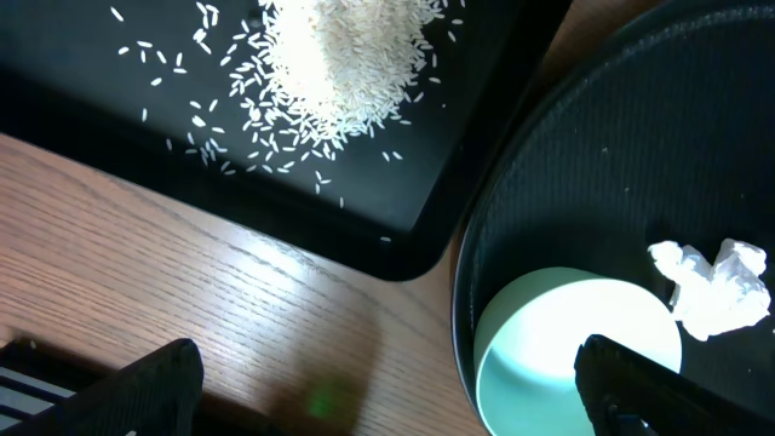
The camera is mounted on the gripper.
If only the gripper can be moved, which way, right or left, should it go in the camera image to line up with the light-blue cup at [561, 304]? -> right
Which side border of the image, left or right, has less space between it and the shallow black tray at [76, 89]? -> left
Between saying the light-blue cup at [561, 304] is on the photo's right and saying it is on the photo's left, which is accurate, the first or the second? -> the first
